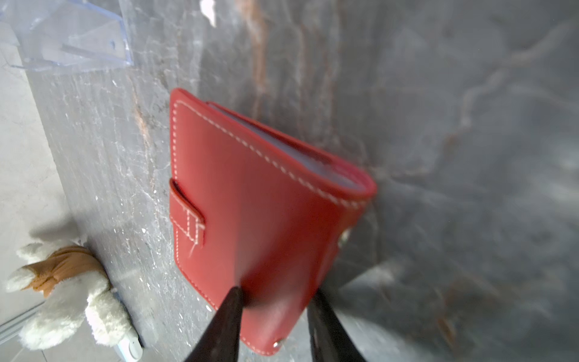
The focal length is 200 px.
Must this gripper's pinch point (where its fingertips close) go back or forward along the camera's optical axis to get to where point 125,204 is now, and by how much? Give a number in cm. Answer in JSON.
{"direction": "forward", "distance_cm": 12.9}

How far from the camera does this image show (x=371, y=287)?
7.6 centimetres

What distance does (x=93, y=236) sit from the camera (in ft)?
1.405

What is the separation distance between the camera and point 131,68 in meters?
0.127

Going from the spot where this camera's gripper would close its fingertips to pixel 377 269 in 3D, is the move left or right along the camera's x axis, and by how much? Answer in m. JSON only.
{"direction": "right", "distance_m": 0.037}

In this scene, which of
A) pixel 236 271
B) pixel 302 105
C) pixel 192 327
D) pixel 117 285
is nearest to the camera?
pixel 302 105

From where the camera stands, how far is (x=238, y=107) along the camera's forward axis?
0.286ft

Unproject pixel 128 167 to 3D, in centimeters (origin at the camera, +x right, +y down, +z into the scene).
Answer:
(-13.4, -1.1, 18.3)

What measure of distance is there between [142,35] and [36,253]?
0.656m

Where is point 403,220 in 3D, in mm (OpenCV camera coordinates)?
(39, 11, 63)

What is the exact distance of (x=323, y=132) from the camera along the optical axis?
0.069 metres

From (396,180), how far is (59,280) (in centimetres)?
63.0

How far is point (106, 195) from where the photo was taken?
0.257 m

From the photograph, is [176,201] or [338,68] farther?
[176,201]

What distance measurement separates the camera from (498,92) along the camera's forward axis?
44 mm

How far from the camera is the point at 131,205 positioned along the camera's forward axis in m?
0.211

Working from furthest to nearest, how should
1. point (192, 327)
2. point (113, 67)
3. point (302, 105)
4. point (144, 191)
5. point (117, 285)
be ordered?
point (117, 285), point (192, 327), point (144, 191), point (113, 67), point (302, 105)

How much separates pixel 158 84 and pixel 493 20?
136mm

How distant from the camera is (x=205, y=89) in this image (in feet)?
0.312

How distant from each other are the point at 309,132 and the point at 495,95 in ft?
0.149

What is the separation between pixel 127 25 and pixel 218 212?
0.115 metres

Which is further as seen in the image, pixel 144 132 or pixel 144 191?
pixel 144 191

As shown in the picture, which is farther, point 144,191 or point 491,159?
point 144,191

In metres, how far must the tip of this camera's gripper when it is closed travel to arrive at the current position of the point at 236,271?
0.021

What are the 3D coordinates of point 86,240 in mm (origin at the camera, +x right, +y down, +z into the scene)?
(-481, 141, 514)

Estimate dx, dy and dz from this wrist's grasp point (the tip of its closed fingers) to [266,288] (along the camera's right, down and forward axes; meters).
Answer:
(-0.003, -0.008, -0.008)
